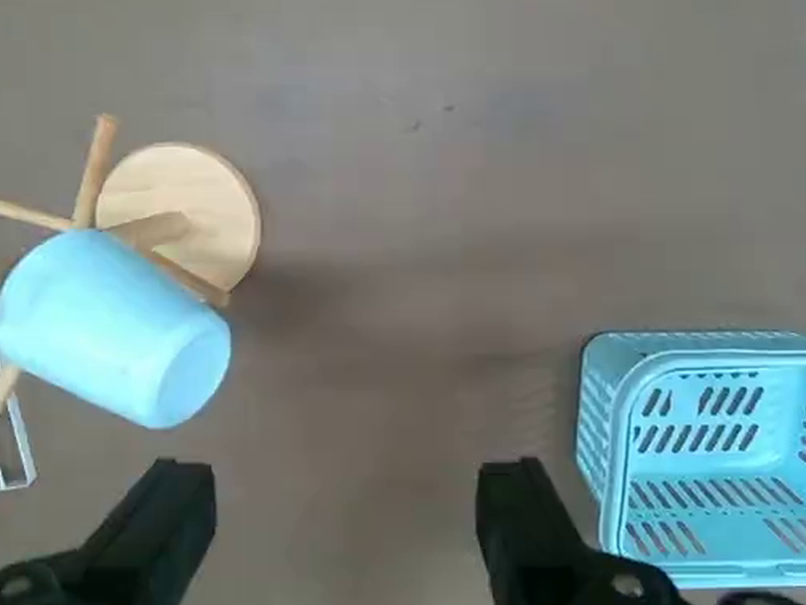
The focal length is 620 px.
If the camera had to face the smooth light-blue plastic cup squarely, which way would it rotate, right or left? left
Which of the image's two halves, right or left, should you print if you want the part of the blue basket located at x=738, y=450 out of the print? left
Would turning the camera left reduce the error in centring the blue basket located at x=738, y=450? no
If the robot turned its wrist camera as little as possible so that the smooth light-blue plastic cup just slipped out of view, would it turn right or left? right
